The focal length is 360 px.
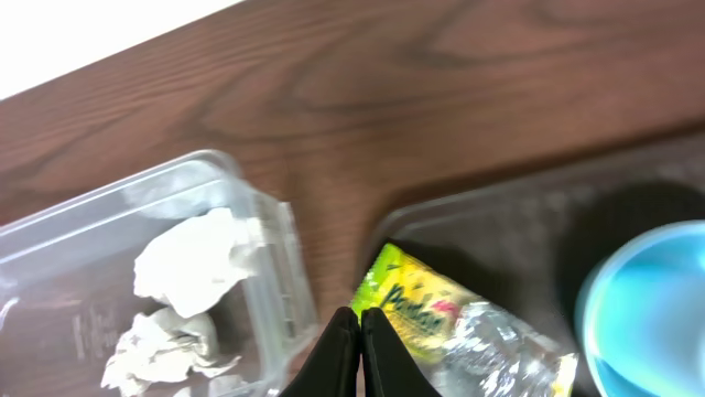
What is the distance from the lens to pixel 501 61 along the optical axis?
254 millimetres

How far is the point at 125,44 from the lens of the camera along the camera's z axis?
12.90 inches

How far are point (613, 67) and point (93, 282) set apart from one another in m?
0.432

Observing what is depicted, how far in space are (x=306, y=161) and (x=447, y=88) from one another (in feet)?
0.385

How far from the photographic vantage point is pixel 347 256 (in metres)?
0.259

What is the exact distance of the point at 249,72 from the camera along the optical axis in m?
0.296

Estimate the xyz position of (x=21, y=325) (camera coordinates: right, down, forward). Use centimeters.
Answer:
(-29.2, 11.1, 31.1)

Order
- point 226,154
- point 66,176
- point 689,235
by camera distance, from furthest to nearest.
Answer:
point 66,176 → point 226,154 → point 689,235

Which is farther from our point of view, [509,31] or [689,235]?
[509,31]

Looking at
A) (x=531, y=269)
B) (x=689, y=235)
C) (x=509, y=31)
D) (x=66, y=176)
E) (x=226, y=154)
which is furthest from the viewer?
(x=66, y=176)

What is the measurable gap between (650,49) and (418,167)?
170 millimetres

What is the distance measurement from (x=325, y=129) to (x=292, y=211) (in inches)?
2.65

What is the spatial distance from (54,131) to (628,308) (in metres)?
0.466

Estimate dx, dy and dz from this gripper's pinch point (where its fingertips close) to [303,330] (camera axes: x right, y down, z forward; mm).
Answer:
(-30, 46, 122)

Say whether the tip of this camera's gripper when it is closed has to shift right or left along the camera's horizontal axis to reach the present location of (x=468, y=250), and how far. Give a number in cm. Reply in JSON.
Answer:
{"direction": "right", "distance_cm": 7.8}

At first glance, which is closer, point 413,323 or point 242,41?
point 413,323

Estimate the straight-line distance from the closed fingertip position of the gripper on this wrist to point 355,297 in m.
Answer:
0.148

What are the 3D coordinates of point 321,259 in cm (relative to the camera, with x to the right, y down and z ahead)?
(-2.5, 4.4, 26.3)

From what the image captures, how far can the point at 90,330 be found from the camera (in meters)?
0.295

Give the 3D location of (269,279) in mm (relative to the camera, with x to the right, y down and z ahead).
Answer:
(-45, 42, 188)

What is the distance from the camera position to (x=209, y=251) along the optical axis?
0.252m

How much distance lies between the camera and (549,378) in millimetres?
192

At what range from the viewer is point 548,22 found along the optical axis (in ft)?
0.822

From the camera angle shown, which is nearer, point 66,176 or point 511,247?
point 511,247

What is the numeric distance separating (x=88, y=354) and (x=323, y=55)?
311 mm

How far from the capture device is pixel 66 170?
32.5 centimetres

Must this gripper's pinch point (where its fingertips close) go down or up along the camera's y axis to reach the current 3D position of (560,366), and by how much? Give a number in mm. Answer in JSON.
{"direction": "down", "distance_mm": 57}
